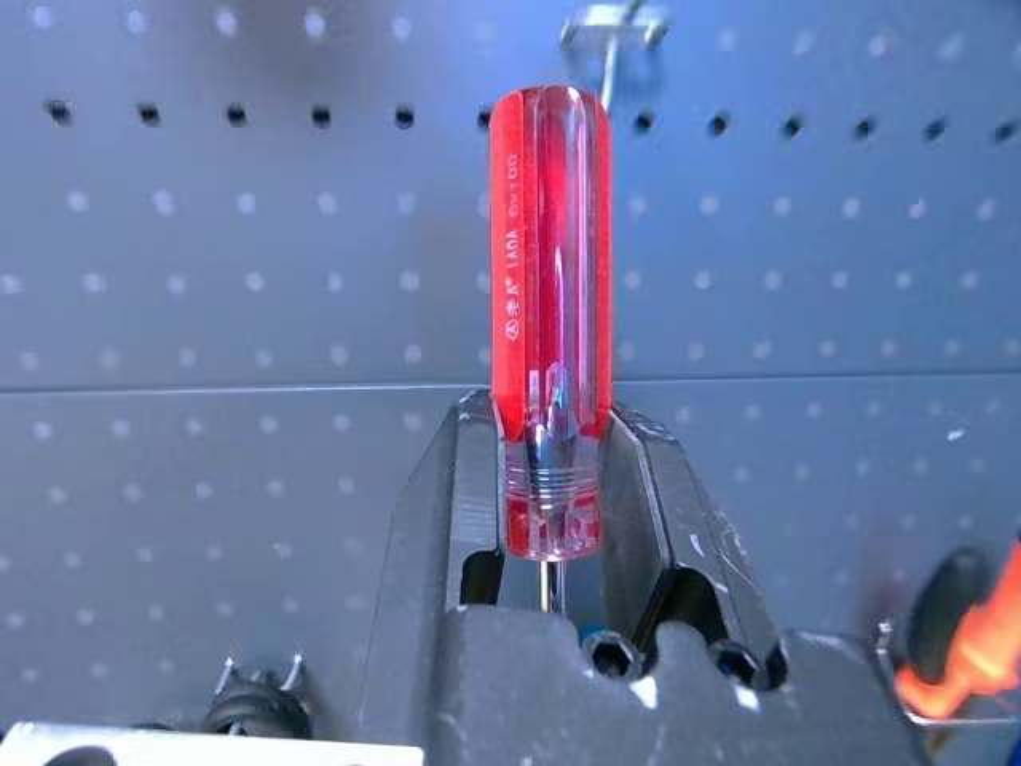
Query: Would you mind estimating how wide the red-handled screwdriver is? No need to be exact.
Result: 24 mm.
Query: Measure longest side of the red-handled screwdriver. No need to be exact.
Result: 92 mm.
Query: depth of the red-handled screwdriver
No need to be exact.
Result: 123 mm.
